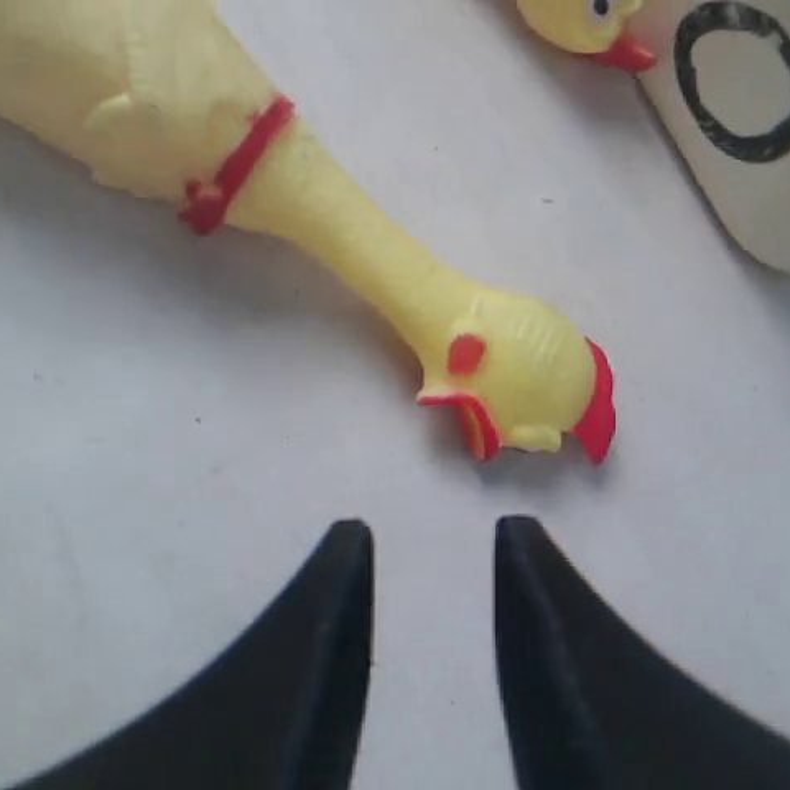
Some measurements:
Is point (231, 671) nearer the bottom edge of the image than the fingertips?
yes

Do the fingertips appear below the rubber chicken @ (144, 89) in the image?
yes

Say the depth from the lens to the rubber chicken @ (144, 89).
21.6 cm

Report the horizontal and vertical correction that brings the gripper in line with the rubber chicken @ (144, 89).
7.5 cm to the left, 6.4 cm up

